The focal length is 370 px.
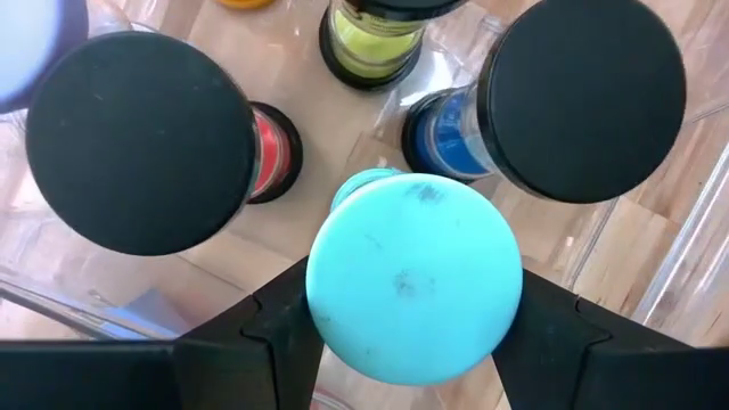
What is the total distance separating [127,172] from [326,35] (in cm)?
11.5

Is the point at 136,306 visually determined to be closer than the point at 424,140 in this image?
No

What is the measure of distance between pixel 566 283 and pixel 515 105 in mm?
151

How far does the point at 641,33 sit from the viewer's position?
0.262 feet

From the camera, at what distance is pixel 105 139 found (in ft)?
0.25

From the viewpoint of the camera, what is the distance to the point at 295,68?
173 millimetres

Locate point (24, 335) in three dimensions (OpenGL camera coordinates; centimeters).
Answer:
(-16.9, -6.3, -18.0)

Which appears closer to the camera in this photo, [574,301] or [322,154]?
[574,301]

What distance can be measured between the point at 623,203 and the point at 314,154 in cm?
16.2

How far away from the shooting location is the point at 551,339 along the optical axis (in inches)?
2.71

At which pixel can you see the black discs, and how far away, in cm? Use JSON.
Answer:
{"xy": [139, 141], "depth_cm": 7.6}

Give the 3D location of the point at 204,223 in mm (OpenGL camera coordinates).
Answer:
(-35, -3, -79)

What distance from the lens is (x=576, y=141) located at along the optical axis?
0.266 ft

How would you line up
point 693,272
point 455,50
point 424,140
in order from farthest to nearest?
1. point 693,272
2. point 455,50
3. point 424,140

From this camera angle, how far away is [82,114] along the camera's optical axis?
7.5 cm

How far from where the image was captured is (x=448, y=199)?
7.5 cm

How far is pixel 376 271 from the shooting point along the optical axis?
0.251 feet

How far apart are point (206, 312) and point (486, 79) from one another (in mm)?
170

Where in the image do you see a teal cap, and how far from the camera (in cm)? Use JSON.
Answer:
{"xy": [415, 277], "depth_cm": 7.6}
